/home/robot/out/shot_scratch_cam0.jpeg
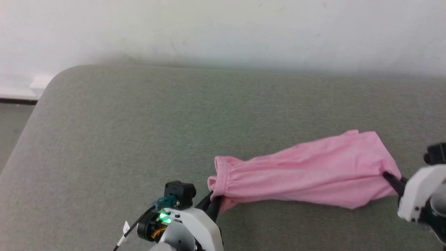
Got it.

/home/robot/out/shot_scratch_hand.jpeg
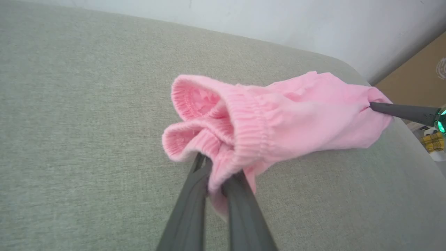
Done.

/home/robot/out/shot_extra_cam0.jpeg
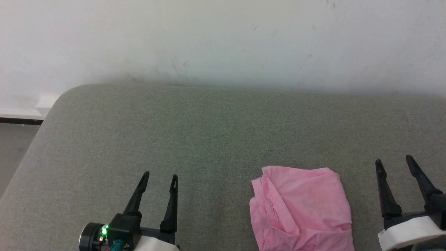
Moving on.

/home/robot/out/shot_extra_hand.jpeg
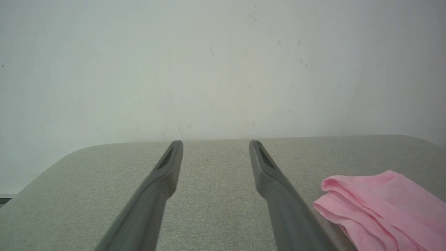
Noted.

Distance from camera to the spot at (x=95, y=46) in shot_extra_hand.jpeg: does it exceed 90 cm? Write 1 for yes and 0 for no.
0
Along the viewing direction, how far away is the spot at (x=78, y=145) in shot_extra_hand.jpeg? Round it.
Around 62 cm.
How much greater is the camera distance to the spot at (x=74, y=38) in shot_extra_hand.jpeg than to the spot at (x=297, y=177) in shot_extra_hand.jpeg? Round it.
Around 16 cm.
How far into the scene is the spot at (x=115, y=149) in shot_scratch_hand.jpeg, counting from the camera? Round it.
Around 15 cm.
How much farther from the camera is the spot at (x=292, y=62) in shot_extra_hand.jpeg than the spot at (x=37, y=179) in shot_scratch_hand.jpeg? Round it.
42 cm.
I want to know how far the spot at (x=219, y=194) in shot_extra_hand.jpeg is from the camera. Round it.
Around 28 cm.
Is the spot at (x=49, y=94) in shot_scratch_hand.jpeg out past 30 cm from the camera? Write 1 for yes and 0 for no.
0
